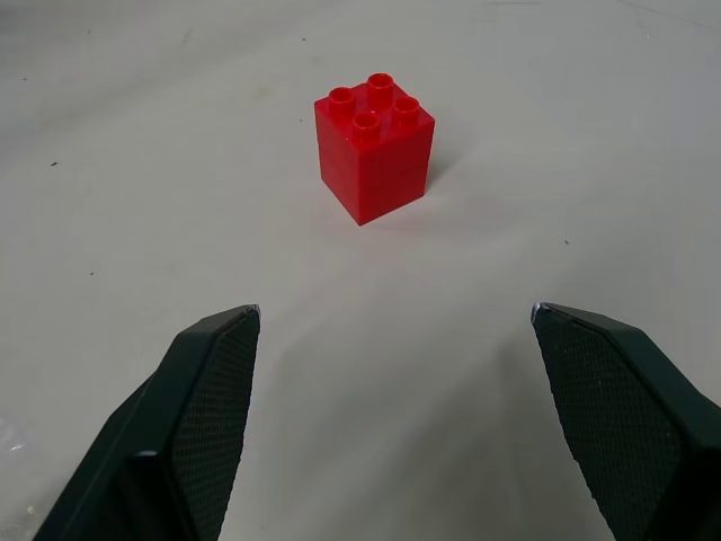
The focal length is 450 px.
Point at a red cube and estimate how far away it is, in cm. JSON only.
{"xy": [374, 129], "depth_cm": 13.9}
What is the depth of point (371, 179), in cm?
15.0
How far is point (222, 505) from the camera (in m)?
0.075
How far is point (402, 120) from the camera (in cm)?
14.4
